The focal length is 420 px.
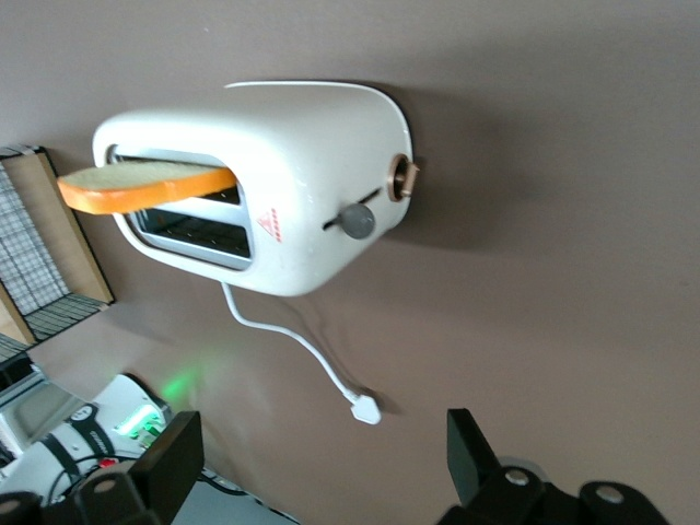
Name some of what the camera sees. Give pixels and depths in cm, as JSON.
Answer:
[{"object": "button", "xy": [358, 219], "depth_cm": 27.3}, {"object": "copper dial", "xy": [405, 178], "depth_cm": 34.3}, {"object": "toaster", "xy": [296, 143], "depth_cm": 25.7}]

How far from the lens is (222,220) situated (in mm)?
303

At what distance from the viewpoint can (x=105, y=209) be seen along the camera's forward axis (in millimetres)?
248

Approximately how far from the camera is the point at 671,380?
1.155 ft

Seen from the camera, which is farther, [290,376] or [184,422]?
[290,376]

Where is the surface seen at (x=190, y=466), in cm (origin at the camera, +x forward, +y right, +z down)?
(13.3, -5.2, 6.4)

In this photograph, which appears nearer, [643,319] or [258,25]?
[643,319]

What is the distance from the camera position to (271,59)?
1.338ft

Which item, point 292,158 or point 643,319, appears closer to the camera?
point 292,158

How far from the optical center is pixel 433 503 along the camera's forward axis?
23.58 inches

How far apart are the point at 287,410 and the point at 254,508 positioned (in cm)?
40.3

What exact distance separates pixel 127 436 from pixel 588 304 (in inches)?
38.45

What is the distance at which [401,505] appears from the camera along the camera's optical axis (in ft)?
2.112

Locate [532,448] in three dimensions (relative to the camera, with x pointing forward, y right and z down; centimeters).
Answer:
(46.2, 19.6, 20.5)

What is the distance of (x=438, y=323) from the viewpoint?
0.450 metres

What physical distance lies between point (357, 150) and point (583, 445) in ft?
1.235

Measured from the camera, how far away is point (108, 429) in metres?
0.911

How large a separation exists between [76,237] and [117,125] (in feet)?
1.867
